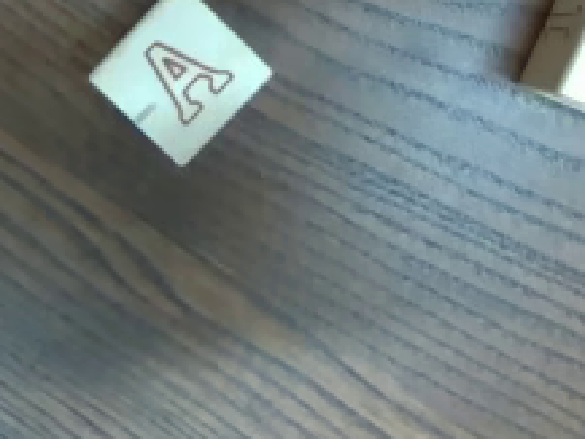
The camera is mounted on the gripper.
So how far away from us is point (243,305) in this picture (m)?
0.235 m.
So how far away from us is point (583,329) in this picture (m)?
0.245 m.
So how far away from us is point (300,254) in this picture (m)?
0.233 m.
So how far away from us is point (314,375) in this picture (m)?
0.241 m.
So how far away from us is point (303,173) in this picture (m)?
0.229 m.
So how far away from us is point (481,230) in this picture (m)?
0.236 m.
